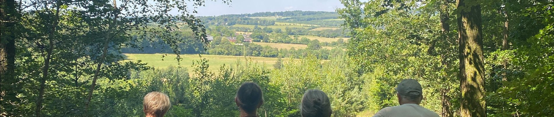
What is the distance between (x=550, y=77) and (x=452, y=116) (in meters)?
9.80

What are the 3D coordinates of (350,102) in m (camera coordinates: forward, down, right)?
(35.12, 3.96, 6.64)

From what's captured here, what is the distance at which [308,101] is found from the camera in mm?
2727

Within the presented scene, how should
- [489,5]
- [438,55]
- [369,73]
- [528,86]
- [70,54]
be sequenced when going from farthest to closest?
[369,73]
[438,55]
[70,54]
[489,5]
[528,86]

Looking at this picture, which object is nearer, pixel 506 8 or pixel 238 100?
pixel 238 100

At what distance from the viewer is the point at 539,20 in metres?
6.84

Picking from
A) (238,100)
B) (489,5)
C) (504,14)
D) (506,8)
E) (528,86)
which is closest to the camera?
(238,100)

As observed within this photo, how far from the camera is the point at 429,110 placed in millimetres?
3143

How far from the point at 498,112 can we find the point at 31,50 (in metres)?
9.58

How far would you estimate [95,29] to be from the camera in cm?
950

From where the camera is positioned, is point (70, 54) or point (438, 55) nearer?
point (70, 54)

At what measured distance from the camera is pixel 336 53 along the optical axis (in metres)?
75.9

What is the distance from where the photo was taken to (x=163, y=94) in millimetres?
3127

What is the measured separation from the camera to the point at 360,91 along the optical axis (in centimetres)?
3809

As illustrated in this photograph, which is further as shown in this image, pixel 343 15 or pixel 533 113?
pixel 343 15

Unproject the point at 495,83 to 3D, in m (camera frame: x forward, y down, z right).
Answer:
(8.65, 0.55, 4.85)

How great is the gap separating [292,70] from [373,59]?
19934mm

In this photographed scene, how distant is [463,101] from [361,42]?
400 inches

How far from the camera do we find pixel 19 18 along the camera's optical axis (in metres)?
6.96

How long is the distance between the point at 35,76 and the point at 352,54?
15788mm

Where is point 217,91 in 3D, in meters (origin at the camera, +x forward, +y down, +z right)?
(27.91, 2.37, -4.27)

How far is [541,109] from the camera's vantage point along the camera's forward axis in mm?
4148

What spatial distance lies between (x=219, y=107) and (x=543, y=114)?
76.3 ft
